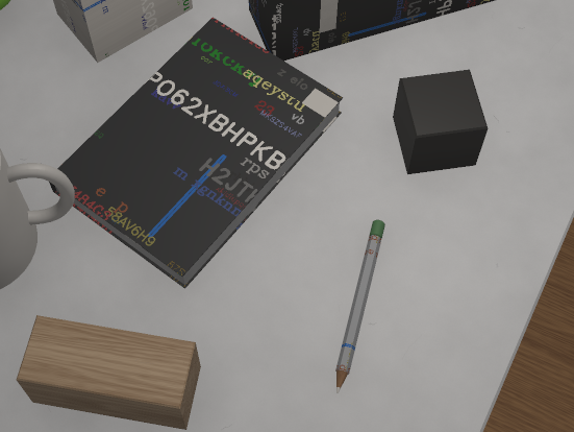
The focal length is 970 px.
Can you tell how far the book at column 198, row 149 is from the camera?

Approximately 712 millimeters.

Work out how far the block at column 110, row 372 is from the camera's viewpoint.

Approximately 603 millimeters.

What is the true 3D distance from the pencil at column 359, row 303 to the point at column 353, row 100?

Approximately 175 millimeters.

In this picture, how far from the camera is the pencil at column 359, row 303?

Approximately 668 millimeters.

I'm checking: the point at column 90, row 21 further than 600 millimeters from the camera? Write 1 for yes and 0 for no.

1

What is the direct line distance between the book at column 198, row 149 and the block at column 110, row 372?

Approximately 188 millimeters.

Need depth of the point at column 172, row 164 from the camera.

Approximately 706 millimeters.

